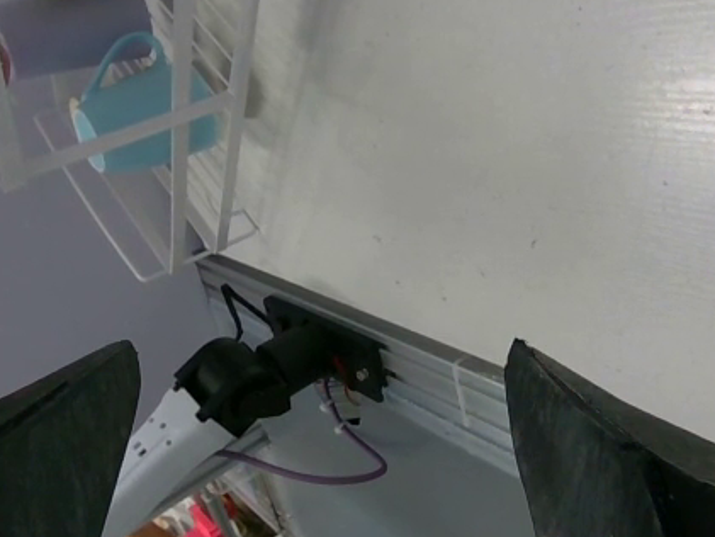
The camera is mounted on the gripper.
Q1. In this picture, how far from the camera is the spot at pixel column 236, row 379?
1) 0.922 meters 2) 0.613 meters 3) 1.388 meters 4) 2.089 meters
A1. 2

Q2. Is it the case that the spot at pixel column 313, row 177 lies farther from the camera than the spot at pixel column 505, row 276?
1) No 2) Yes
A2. 2

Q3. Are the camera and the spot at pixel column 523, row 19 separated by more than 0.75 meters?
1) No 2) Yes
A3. 1

